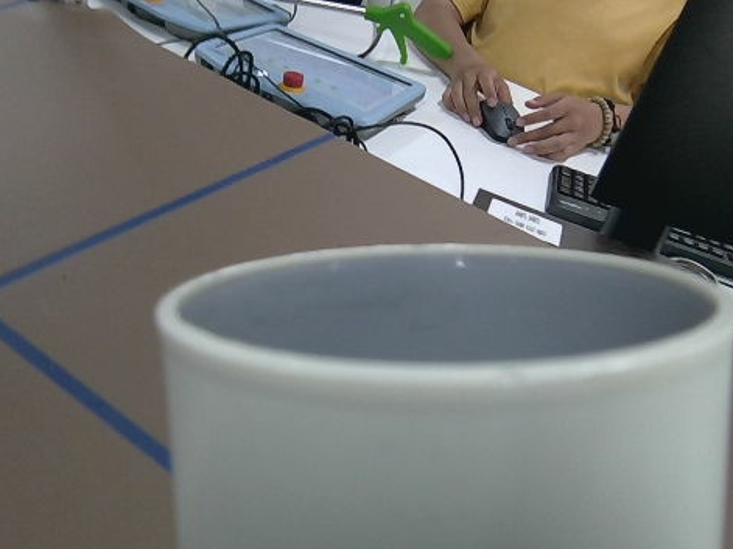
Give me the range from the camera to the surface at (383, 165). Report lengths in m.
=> That's 0.711 m.
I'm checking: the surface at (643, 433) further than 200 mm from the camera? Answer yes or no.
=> no
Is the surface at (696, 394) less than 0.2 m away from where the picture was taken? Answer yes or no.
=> yes
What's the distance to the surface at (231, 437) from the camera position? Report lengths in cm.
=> Looks like 9.7 cm.
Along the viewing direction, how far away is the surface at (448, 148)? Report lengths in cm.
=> Close to 102.3 cm.
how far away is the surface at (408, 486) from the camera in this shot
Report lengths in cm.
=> Roughly 9.0 cm from the viewpoint.
